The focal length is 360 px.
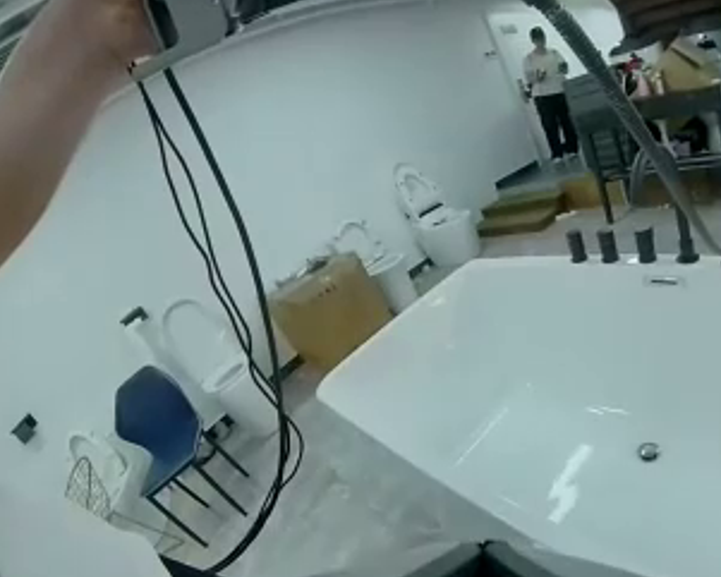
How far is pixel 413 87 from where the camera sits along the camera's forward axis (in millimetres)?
3538

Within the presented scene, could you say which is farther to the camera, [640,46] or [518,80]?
[518,80]

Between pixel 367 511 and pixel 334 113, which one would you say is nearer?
pixel 367 511

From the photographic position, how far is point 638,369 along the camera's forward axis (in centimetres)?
74.1

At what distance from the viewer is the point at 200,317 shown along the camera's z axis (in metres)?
2.58

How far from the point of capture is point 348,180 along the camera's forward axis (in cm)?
328.5

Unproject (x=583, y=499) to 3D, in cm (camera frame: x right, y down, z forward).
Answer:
(54.2, 53.3, 69.0)

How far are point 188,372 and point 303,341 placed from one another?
2.669ft

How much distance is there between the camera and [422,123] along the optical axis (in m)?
3.60

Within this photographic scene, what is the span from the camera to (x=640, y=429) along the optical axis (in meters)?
0.73

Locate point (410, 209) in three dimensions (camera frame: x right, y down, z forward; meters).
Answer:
(0.438, -0.732, 3.389)

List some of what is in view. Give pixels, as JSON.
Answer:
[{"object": "hose", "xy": [588, 51]}]

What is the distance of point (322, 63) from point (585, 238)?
2653 millimetres

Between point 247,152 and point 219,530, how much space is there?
2569 millimetres

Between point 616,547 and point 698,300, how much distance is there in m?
0.62

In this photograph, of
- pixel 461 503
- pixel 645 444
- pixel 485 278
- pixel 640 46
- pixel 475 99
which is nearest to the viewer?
pixel 461 503

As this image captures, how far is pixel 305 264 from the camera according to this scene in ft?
9.76

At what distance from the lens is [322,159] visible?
319.0cm
